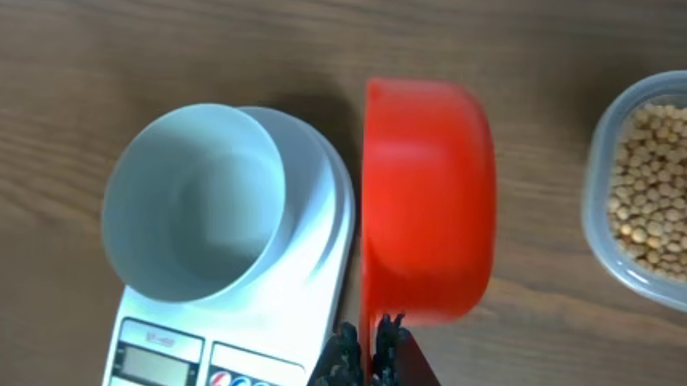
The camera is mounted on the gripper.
**Find the depth of the surface at (526, 55). Round it.**
36 centimeters

**What's the distance to the surface at (58, 265) from the camera position? Round it.**
42 centimeters

**At what distance from the camera does the surface at (385, 353) appear? Round it.**
8 centimeters

**the depth at the surface at (247, 52)? Round it.**
42 centimeters

**Tell me the distance from the camera to the surface at (486, 361). Round it.**
31 centimeters

